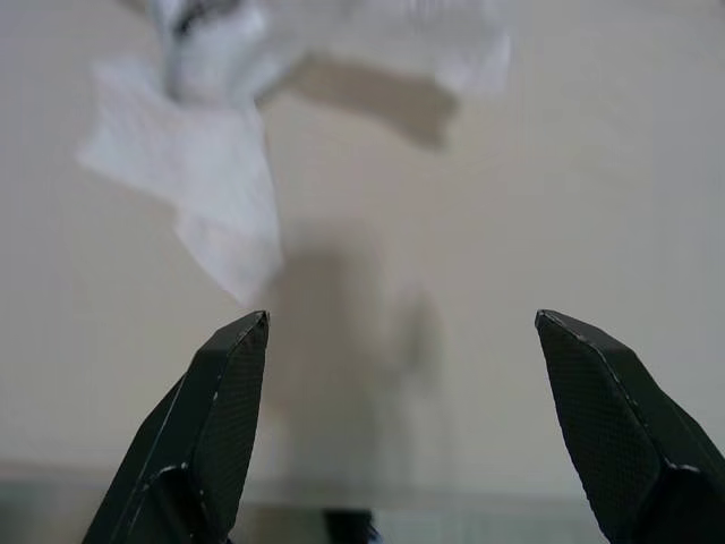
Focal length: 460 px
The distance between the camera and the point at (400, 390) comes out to 26.6 centimeters.
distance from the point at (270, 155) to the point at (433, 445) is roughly 20.3 centimeters
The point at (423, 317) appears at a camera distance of 27.6 centimeters.
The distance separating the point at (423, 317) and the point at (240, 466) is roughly 20.3 centimeters.
